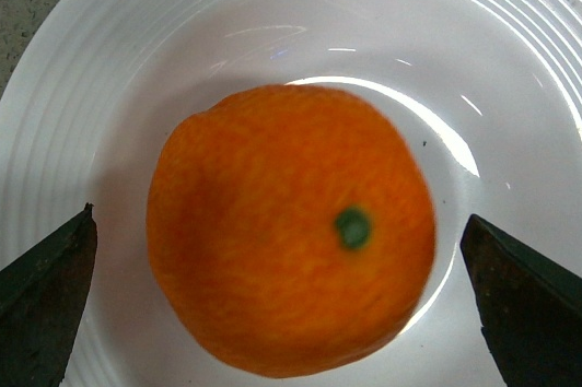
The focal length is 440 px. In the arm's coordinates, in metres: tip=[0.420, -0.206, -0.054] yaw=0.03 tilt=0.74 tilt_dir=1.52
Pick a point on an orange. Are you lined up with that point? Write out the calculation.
Orange: pixel (289, 229)
Where the gripper would land if it went straight down: (279, 228)
Offset right in the image ≈ -0.002 m
Offset up in the image ≈ -0.001 m
Image right, in the arm's axes = (cos(yaw), sin(yaw)) = (cos(0.03), sin(0.03)) = (1.000, 0.030)
Image up, in the arm's axes = (-sin(yaw), cos(yaw)) = (-0.030, 1.000)
Move = offset right × image right + offset up × image up = -0.002 × (1.000, 0.030) + (-0.001) × (-0.030, 1.000) = (-0.002, -0.001) m
Goal = tip + move = (0.420, -0.206) + (-0.002, -0.001) = (0.418, -0.207) m
Length of the move = √((-0.002)² + (-0.001)²) = 0.002 m
Lined up (within 0.02 m)? 0.002 < 0.02, so yes
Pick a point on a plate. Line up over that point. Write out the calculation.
Plate: pixel (212, 23)
Where the gripper would land if it went straight down: (279, 228)
Offset right in the image ≈ -0.016 m
Offset up in the image ≈ 0.062 m
Image right, in the arm's axes = (cos(yaw), sin(yaw)) = (cos(0.03), sin(0.03)) = (1.000, 0.030)
Image up, in the arm's axes = (-sin(yaw), cos(yaw)) = (-0.030, 1.000)
Move = offset right × image right + offset up × image up = -0.016 × (1.000, 0.030) + 0.062 × (-0.030, 1.000) = (-0.018, 0.062) m
Goal = tip + move = (0.420, -0.206) + (-0.018, 0.062) = (0.402, -0.144) m
Length of the move = √((-0.018)² + 0.062²) = 0.065 m
Already lined up (within 0.02 m)? 0.065 ≥ 0.02, so no
